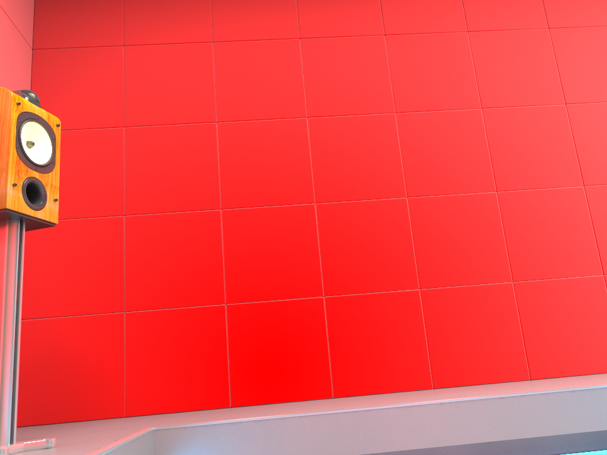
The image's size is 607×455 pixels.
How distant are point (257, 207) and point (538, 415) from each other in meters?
1.64

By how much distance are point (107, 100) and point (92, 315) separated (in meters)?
1.17

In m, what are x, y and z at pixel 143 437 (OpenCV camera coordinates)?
(-0.50, 0.66, 1.75)

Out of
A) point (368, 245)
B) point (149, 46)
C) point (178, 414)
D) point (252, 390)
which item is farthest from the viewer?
point (149, 46)

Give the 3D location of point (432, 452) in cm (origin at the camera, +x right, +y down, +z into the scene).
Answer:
(49, 86, 212)

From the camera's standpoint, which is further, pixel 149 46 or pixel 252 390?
pixel 149 46

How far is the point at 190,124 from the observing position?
305cm

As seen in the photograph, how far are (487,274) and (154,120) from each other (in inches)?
77.5

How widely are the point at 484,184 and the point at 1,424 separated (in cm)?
251

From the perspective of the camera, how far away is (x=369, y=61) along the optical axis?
10.5ft

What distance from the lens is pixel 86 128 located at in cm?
301

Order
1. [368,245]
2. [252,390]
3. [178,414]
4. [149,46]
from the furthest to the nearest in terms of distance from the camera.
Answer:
[149,46] → [368,245] → [252,390] → [178,414]

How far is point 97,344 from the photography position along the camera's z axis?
8.95ft

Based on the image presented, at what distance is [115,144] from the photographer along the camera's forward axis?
9.82ft

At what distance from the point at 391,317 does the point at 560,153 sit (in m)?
1.36

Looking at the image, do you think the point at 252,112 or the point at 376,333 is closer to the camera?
the point at 376,333

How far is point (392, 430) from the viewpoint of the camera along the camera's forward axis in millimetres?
1942

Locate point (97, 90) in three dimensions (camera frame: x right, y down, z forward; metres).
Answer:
(-1.14, -0.75, 3.07)

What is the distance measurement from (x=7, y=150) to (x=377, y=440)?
1.49 m

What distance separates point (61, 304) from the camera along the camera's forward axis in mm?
2767

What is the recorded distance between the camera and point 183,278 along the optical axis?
2.83 meters

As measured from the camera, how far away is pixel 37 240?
284 cm

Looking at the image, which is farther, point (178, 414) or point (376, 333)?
point (376, 333)
